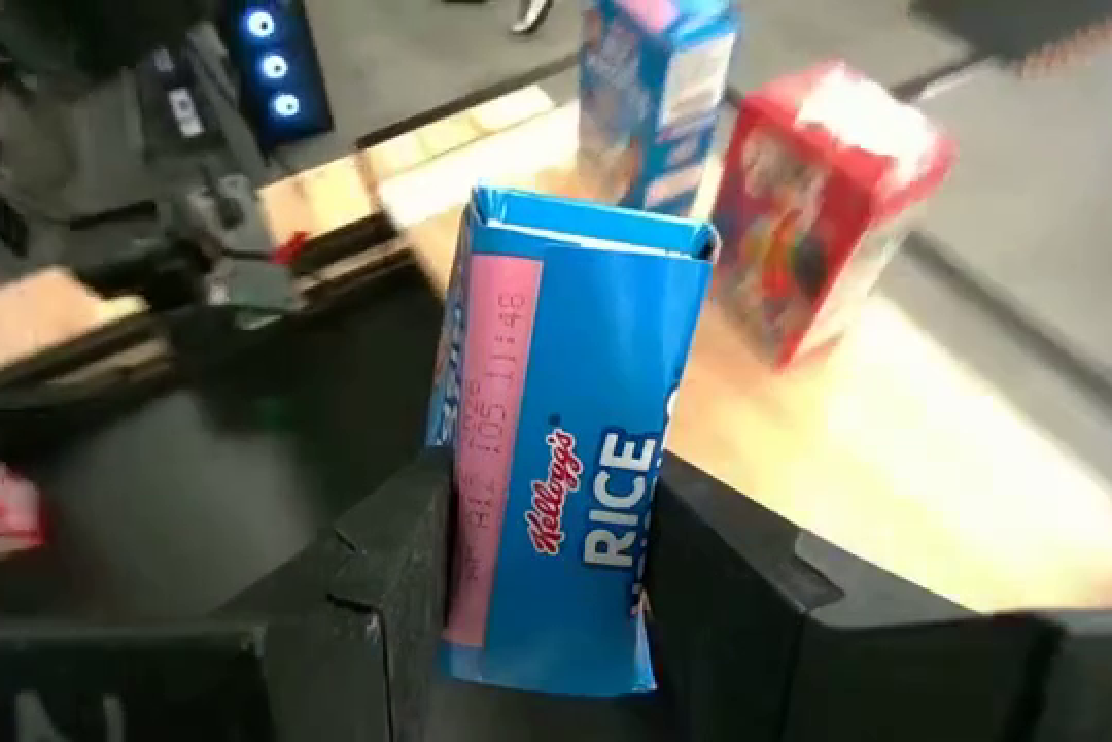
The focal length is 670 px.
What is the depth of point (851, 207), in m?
0.249
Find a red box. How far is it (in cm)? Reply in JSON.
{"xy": [839, 155], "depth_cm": 24.7}
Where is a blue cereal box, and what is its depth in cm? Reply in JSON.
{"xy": [577, 275], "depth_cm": 8.7}
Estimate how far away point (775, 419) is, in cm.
32.1
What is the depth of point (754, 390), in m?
0.331
